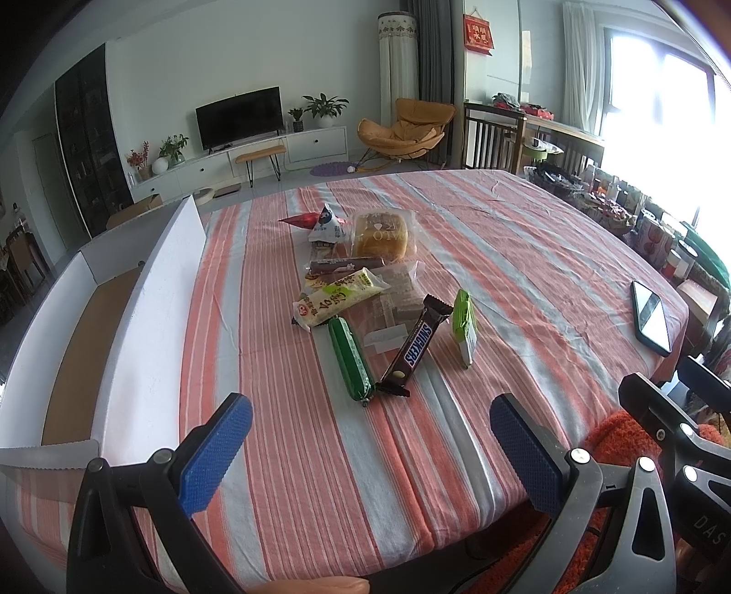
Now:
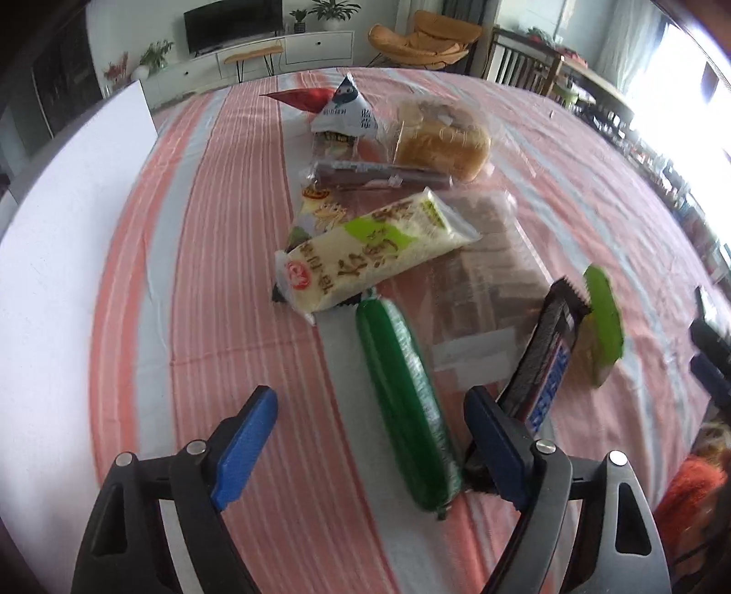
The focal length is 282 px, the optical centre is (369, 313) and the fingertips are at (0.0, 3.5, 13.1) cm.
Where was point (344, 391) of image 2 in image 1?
[323, 359]
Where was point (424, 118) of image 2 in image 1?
[367, 227]
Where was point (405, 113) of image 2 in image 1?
[359, 224]
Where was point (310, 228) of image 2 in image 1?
[309, 292]
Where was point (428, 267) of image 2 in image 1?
[365, 304]
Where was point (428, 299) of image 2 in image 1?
[365, 317]
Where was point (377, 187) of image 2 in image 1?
[341, 270]
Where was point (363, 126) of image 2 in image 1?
[336, 236]
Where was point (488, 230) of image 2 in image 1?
[398, 283]
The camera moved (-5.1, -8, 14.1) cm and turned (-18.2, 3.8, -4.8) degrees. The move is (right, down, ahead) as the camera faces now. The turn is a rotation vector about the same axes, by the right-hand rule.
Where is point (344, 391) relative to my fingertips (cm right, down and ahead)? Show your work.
Match in image 1: (323, 359)
Lens distortion: small
Corrected for the turn = (323, 359) rotated by (18.2, -3.8, 4.8) degrees = (303, 264)
Disparity in y = 264 - 391 = -127 px
Pixels from centre = 264 - 313 = -49 px
Depth = (focal length * move down - pixels from centre * move ahead) / disparity = (282 * (-8) - (-49) * 14.1) / (-127) = (-2256 - (-690.9)) / (-127) = -1565.1 / (-127) = 12.3 cm
Right of the camera = (x - centre x) * depth / focal length = (344 - 369) * 12.3 / 282 = -1.1 cm
Down from the camera = (y - centre y) * depth / focal length = (391 - 313) * 12.3 / 282 = 3.4 cm
From the fingertips = (right, down, depth) - fingertips = (-1.1, 3.4, 12.3) - (0.0, 3.5, 13.1) = (-1.1, -0.1, -0.8) cm
Would the fingertips close on that exact spot? yes
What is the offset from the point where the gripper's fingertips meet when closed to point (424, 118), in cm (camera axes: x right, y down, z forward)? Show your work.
Match in image 1: (367, 227)
Lens distortion: too large to triangulate
Estimated depth ~ 16.5 cm
Right of the camera ~ 3.9 cm
Down from the camera ~ -14.0 cm
From the fingertips = (right, down, depth) - fingertips = (3.9, -14.0, 16.5) - (0.0, 3.5, 13.1) = (3.9, -17.5, 3.4) cm
Would the fingertips close on that exact spot? no
